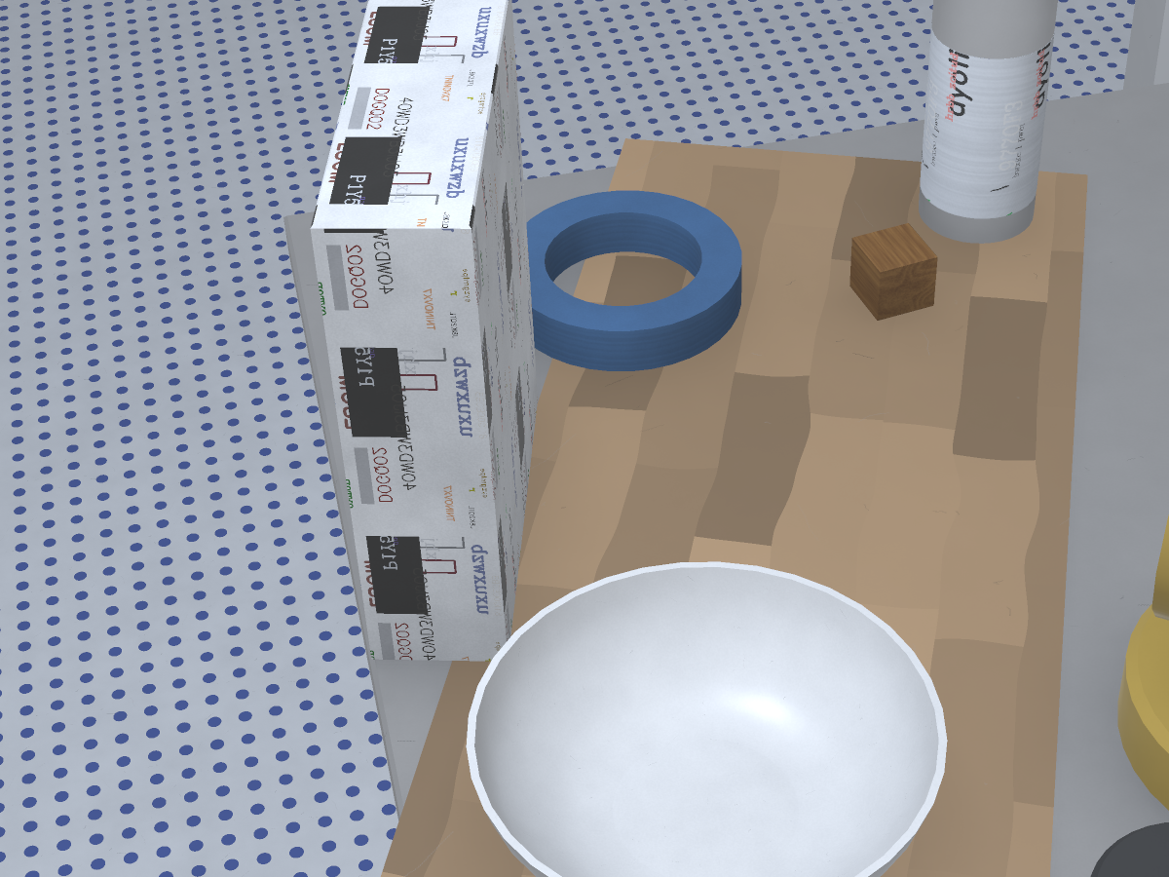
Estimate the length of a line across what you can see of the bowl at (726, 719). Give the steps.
Physical size ≈ 17.3 cm
Opposite edges: (469, 719), (943, 719)
Size in the image = 943 - 469 = 474 px
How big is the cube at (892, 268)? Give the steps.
Physical size ≈ 4.1 cm
Opposite edges: (882, 230), (904, 313)
Size in the image = √((904 - 882)² + (313 - 230)²) = 86 px
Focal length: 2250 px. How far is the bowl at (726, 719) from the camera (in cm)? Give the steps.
Distance from the camera = focal length × physical size / size in the image = 2250 × 17.3 / 474 = 82.1 cm
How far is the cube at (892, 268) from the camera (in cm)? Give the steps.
Distance from the camera = focal length × physical size / size in the image = 2250 × 4.1 / 86 = 107.3 cm
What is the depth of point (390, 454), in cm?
84.7
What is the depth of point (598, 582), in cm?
88.1
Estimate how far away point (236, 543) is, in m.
2.23
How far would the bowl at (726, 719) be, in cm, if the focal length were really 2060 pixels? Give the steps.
Distance from the camera = focal length × physical size / size in the image = 2060 × 17.3 / 474 = 75.2 cm
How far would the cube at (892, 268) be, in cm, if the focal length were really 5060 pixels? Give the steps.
Distance from the camera = focal length × physical size / size in the image = 5060 × 4.1 / 86 = 241.2 cm
